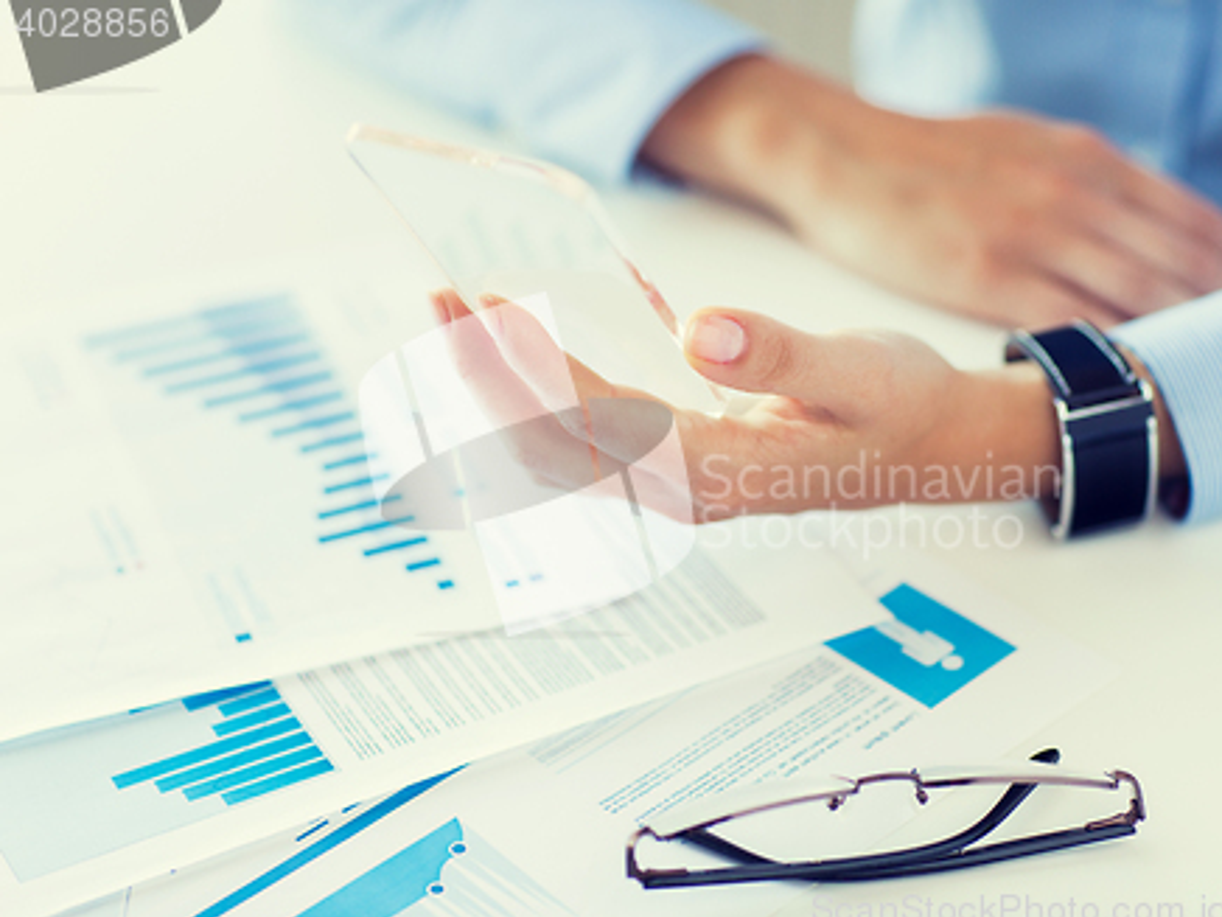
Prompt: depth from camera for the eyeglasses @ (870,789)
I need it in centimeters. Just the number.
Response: 46.9

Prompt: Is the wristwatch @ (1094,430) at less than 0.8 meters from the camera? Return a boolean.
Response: True

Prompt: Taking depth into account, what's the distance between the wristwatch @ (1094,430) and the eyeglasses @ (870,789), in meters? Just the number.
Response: 0.152

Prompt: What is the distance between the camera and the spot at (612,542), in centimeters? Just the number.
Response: 53.2

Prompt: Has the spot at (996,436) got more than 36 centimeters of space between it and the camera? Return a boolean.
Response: True

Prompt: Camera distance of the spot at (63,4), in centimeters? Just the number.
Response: 72.7

